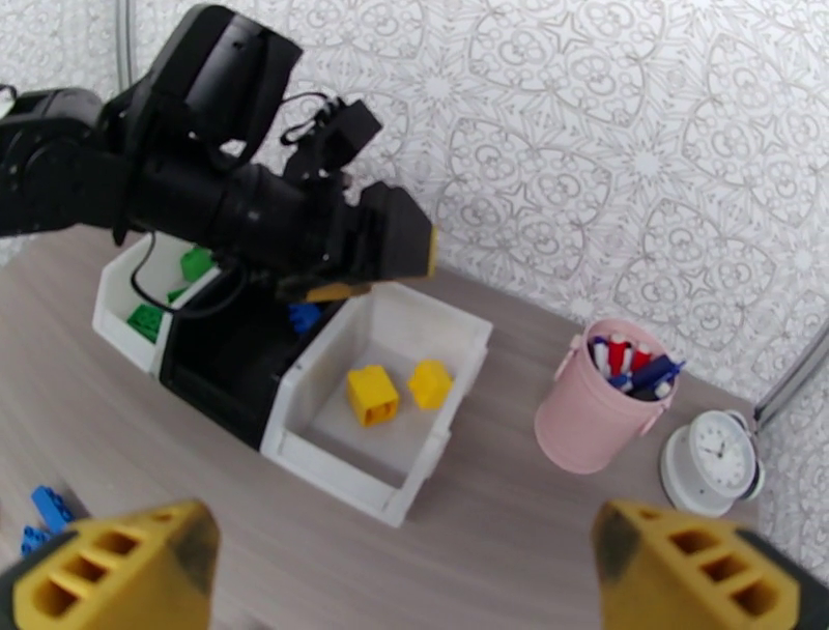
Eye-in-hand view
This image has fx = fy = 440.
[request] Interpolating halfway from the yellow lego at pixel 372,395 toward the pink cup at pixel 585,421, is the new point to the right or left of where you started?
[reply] right
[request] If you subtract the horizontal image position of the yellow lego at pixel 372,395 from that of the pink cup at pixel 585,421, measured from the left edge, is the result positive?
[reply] yes
